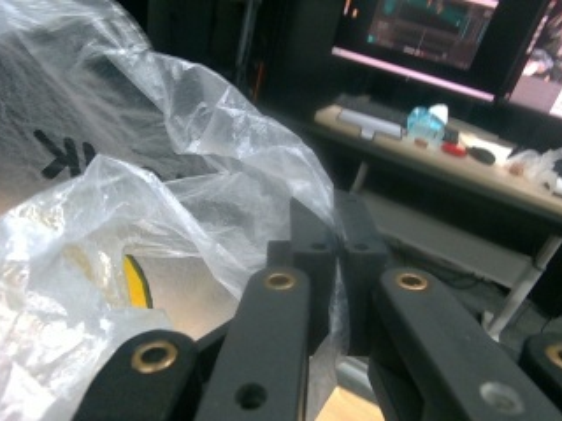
[request] Depth of the surface at (234,71) from the viewer?
[reply] It's 6.3 feet away.
[request] Is the surface at (274,27) at a shallower depth than the surface at (525,179)? Yes or no?
[reply] No.
[request] ok so the surface at (559,295) and the surface at (529,246), which one is further away from the camera in this shot
[reply] That would be the surface at (559,295).
[request] Depth-wise, the surface at (525,76) or the surface at (410,111): which comes first?
[reply] The surface at (525,76) is closer to the camera.
[request] The surface at (525,179) from the surface at (410,111), distance?
[reply] 1.8 feet or so.
